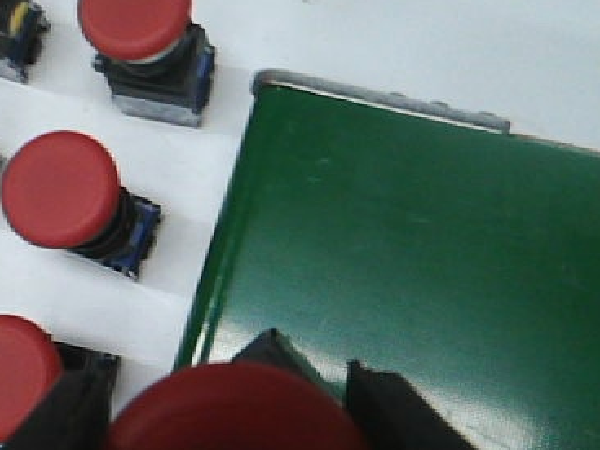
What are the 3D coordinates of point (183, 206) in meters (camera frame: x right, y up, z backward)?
(-0.047, 0.008, -0.321)

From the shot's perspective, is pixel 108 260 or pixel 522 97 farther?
pixel 522 97

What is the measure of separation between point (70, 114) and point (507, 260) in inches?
7.37

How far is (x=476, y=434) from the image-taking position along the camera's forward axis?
9.15 inches

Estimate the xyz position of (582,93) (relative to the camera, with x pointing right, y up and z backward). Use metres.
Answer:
(0.109, 0.051, -0.327)

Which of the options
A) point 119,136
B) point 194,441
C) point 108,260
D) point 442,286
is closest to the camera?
point 194,441

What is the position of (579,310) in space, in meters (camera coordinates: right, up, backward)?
(0.079, -0.025, -0.239)

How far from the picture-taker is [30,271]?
0.32 metres

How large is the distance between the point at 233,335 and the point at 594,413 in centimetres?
10.3

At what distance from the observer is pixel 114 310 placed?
31.3 cm

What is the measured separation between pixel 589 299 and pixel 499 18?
141mm

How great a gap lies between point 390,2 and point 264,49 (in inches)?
2.15

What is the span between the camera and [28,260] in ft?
1.04

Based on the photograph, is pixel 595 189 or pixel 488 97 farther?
pixel 488 97

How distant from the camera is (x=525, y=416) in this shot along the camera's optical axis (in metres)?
0.23

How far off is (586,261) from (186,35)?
15.1 centimetres

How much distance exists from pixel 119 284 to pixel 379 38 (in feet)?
0.48

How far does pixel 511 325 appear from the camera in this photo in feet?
0.78

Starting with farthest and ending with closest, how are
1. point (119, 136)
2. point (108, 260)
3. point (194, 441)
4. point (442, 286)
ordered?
point (119, 136) > point (108, 260) > point (442, 286) > point (194, 441)

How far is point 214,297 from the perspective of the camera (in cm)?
24.3

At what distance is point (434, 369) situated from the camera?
23.7 centimetres

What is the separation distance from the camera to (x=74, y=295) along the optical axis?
0.32m

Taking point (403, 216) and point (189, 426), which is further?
point (403, 216)
